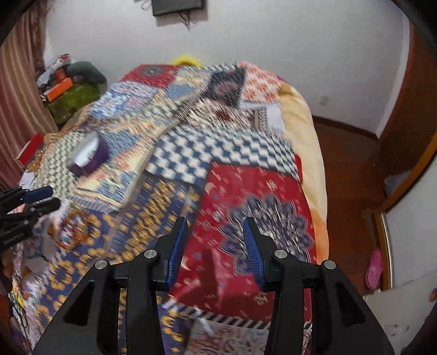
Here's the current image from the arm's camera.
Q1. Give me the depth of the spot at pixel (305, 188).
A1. Maybe 30.7 centimetres.

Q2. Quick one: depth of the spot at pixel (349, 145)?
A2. Looks like 121.0 centimetres.

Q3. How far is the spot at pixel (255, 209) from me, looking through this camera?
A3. Maybe 20.9 centimetres.

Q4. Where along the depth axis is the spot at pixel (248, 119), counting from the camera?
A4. Approximately 45.5 centimetres.

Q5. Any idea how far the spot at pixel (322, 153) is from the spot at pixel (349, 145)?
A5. roughly 45.1 centimetres

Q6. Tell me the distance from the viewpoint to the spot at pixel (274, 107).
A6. It's about 44.8 centimetres away.

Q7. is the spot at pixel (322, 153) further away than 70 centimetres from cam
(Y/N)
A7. Y

